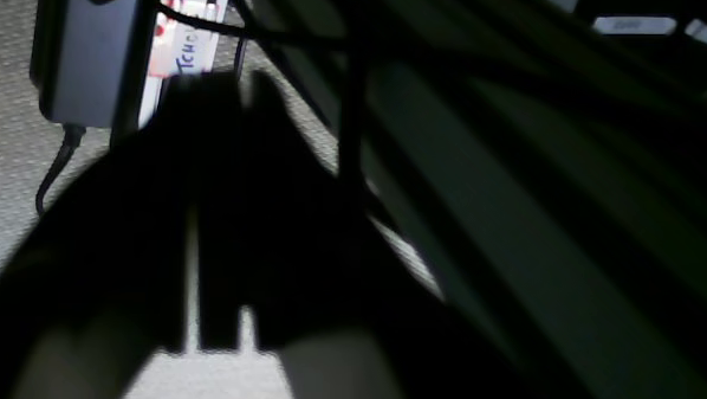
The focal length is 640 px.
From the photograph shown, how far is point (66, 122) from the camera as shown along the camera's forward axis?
0.554m

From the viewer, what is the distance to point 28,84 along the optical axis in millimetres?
585

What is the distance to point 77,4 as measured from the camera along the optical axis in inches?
19.49

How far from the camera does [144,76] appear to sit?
0.549 metres

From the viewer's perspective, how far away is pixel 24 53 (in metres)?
0.566

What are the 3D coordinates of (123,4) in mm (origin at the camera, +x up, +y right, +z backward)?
(163, -191, -506)

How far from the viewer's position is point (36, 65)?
21.61 inches

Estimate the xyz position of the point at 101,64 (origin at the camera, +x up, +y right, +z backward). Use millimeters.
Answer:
(119, -221, -532)

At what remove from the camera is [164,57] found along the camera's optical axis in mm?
539

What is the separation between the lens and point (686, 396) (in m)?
0.118

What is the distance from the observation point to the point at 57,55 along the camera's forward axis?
51.7cm
